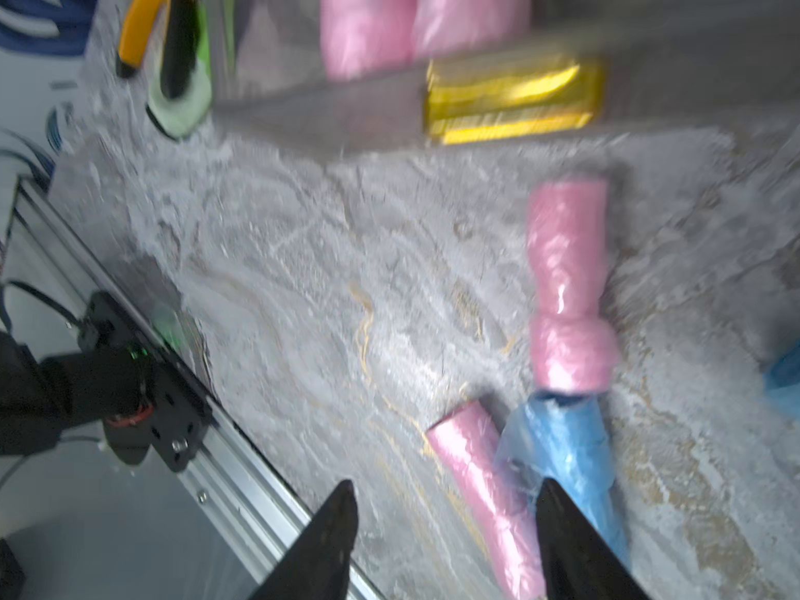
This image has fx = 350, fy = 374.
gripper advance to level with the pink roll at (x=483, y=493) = 7.3 cm
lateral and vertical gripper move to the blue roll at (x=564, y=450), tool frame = 5.8 cm right and 5.5 cm down
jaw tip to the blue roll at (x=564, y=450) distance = 10.4 cm
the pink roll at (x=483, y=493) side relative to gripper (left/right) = Right
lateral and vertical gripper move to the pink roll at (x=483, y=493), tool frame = 1.9 cm right and 9.5 cm down
